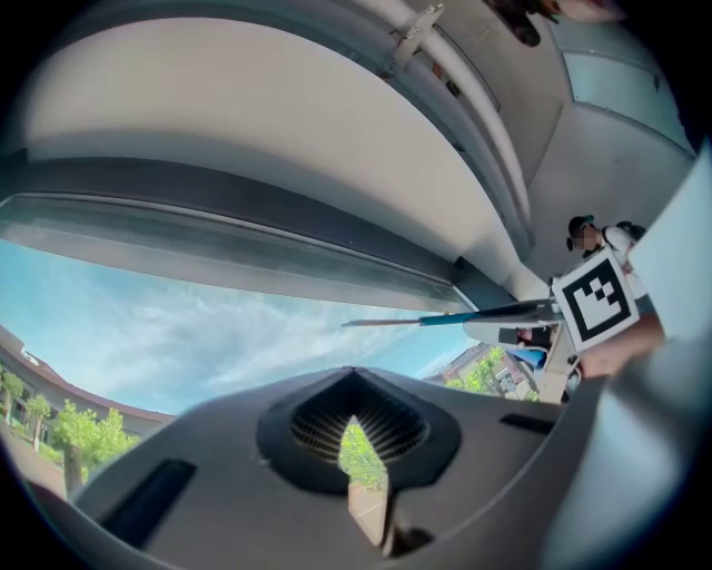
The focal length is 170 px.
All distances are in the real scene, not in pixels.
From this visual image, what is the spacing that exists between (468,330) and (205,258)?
49.3 centimetres

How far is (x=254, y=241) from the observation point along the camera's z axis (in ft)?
0.968

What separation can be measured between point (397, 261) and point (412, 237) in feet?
0.315

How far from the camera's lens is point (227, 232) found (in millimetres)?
264

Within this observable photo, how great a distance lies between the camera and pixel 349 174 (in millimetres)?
314

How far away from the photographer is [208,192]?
22.3cm

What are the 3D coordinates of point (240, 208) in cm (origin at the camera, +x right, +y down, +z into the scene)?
(-20.2, -14.2, 25.7)

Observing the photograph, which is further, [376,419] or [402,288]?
[402,288]

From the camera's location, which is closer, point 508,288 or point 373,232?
point 373,232

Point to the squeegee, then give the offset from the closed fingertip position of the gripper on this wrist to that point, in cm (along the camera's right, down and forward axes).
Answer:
[445, 320], offset (12.6, -0.5, 11.2)

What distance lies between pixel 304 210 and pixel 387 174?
0.673 feet

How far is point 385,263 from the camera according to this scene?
0.451m

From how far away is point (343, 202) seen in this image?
0.353 m

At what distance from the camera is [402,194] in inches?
14.99

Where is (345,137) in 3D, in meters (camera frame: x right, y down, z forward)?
(-0.013, -0.287, 0.261)

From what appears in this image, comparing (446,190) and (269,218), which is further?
(446,190)

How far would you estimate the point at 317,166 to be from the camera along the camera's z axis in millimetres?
285

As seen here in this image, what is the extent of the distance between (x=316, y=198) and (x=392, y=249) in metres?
0.239
